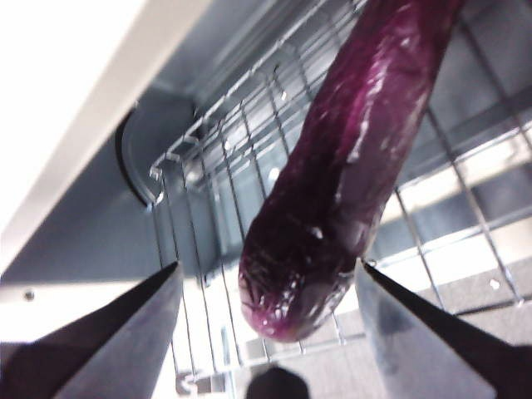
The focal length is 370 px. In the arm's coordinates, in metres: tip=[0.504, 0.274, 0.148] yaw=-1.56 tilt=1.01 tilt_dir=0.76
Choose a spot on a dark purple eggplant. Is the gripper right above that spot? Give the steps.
Dark purple eggplant: at (348, 166)
Spot straight below the gripper: (272, 270)
Error right in the picture ≈ 0.028 m
Error up in the picture ≈ 0.035 m
Picture right, in the arm's axes = (cos(yaw), sin(yaw)) = (cos(-1.56), sin(-1.56)) = (0.011, -1.000)
Picture up, in the arm's axes = (-sin(yaw), cos(yaw)) = (1.000, 0.011)
Move = error right * picture right + error up * picture up = 0.028 * (0.011, -1.000) + 0.035 * (1.000, 0.011) = (0.035, -0.028) m
Goal = tip + move = (0.504, 0.274) + (0.035, -0.028) = (0.539, 0.246) m
Length of the move = sqrt(0.035^2 + (-0.028)^2) = 0.045 m
Lined up (within 0.02 m)? 0.045 >= 0.02, so no
